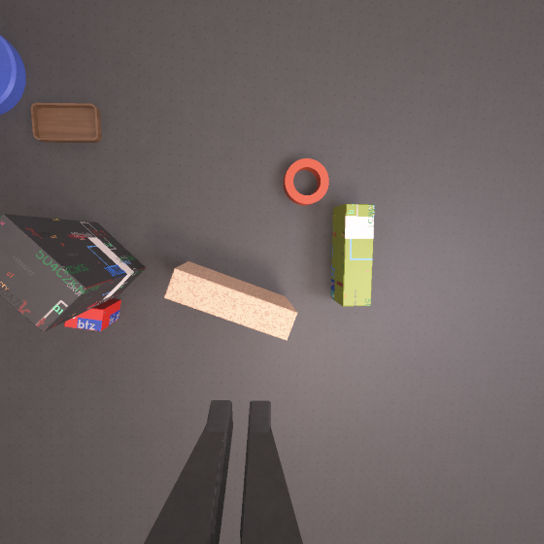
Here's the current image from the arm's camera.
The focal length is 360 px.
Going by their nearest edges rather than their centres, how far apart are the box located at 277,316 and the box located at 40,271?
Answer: 4.3 cm
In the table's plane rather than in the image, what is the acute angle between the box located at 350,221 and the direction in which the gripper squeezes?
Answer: 90°
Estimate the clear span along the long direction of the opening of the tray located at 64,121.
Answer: 6.4 cm
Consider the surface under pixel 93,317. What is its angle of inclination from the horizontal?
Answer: 0°
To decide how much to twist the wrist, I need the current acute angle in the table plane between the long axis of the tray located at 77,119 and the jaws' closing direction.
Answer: 2°
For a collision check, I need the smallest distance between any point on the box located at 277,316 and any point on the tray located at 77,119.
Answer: 16.6 cm
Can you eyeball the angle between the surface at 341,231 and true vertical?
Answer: 2°
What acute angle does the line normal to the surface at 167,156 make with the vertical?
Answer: 0°
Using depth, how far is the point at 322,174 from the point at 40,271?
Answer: 29.5 cm
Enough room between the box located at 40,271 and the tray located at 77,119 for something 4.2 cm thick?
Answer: yes
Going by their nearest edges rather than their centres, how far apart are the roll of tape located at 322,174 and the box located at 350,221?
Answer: 2.0 cm
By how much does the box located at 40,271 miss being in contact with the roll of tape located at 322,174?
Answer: 18.7 cm
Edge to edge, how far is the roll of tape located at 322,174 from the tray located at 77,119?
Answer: 21.1 cm
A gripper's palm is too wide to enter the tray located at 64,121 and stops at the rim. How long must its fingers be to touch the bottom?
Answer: 0.8 cm
